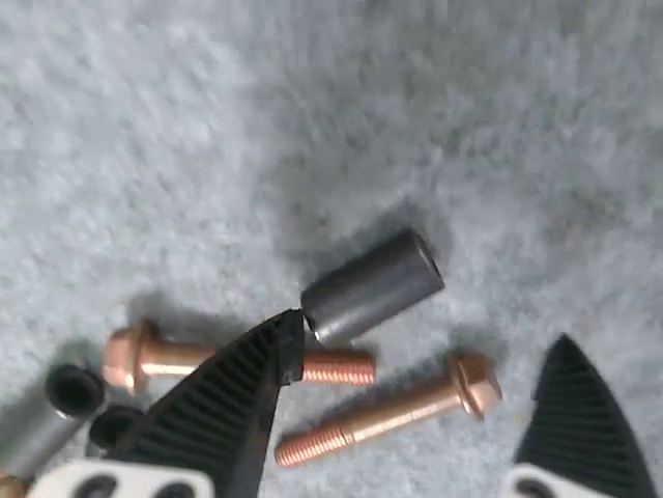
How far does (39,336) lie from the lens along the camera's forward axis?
0.465ft

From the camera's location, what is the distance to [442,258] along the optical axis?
129 mm

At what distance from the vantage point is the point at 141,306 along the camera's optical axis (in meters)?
0.14

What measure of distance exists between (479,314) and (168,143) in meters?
0.10

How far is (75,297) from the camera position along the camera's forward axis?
0.14m

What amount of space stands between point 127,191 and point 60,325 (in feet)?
0.17

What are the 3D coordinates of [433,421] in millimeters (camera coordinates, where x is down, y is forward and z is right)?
(57, 155, 30)

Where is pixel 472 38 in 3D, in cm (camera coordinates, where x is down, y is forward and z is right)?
(-4.7, 10.5, 2.9)

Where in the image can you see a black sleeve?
(373, 285)

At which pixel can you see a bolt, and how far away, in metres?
(388, 410), 0.143 metres

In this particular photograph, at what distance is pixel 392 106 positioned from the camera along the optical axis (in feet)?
0.37

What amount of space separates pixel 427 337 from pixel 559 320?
0.127ft

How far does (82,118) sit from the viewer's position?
0.373ft

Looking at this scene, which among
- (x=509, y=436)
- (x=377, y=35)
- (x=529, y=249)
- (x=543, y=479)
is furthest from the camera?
(x=509, y=436)

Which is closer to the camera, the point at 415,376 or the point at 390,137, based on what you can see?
the point at 390,137

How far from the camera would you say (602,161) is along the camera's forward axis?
0.383ft

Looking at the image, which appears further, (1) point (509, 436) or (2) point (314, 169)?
(1) point (509, 436)

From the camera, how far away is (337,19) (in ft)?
0.34

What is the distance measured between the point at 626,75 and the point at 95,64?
12.3cm
